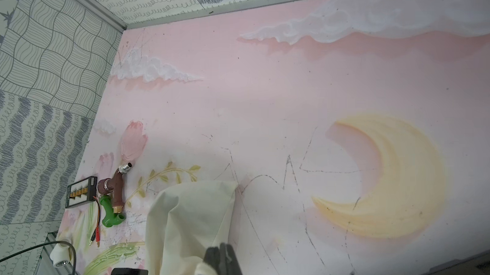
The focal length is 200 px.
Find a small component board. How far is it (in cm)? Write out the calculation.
Location: (80, 193)
Opposite edges: (77, 181), (84, 203)
Apparent size = √((84 − 77)² + (203 − 181)²) = 23 px
Real size ≈ 7.3 cm
Distance from the camera = focal length × real size / apparent size = 200 × 7.3 / 23 = 63.5 cm
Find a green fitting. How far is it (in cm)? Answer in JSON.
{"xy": [113, 218], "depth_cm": 49.9}
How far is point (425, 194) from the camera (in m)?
0.235
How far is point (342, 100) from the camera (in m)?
0.303
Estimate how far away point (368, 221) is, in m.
0.258
